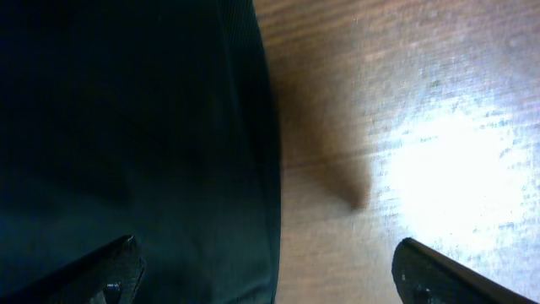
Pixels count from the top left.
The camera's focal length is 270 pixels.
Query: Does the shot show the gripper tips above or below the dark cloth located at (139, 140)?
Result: The gripper tips appear below the dark cloth located at (139, 140) in the shot.
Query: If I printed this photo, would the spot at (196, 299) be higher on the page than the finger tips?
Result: No.
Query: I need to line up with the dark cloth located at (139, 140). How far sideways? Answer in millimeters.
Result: 50 millimeters left to line up with the dark cloth located at (139, 140).
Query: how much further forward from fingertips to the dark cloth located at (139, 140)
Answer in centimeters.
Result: It's 2.6 centimeters.
